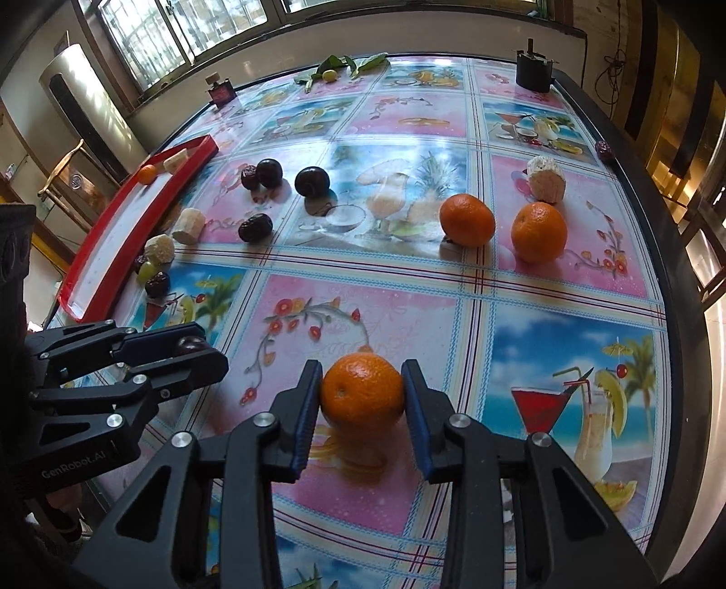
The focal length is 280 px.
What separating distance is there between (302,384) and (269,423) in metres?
0.025

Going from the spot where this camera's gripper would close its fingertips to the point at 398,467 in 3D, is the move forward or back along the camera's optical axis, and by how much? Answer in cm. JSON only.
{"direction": "back", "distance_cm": 1.9}

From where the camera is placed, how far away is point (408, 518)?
0.310 feet

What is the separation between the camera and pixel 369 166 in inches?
8.62

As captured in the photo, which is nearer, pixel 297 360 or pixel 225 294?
pixel 297 360

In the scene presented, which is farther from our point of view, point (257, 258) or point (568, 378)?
point (257, 258)

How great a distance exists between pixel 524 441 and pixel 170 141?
74.8cm

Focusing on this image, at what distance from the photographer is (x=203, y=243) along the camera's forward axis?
0.721 ft

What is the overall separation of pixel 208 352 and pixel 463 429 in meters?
0.116

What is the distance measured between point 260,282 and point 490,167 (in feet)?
0.658

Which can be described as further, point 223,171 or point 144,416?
point 223,171

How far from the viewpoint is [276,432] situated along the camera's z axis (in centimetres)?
7.2

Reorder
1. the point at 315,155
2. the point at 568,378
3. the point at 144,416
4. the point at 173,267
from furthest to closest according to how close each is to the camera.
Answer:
the point at 315,155
the point at 173,267
the point at 568,378
the point at 144,416

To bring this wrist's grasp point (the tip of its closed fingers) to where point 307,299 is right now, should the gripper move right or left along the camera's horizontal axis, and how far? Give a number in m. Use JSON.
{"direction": "left", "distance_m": 0.033}

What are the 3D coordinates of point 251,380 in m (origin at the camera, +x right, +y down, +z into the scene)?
(-0.063, 0.047, 0.149)

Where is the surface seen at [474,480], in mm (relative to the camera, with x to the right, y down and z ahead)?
(27, 44, 52)

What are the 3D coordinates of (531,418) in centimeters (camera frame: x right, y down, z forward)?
(8.3, 5.8, 10.8)

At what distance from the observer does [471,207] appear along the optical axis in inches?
5.58

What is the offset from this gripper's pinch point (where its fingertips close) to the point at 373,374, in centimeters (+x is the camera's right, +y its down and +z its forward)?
(0.4, -0.9, -3.0)

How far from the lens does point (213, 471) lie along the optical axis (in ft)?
0.199

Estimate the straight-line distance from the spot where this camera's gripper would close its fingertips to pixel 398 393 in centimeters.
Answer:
3.2

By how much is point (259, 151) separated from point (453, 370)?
1.004ft

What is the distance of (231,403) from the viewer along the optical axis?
142 mm

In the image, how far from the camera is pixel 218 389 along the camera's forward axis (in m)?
0.148

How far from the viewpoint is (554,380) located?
11.3 centimetres

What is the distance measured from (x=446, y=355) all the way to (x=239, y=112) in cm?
53.8

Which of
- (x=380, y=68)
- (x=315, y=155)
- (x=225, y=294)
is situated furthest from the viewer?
(x=380, y=68)
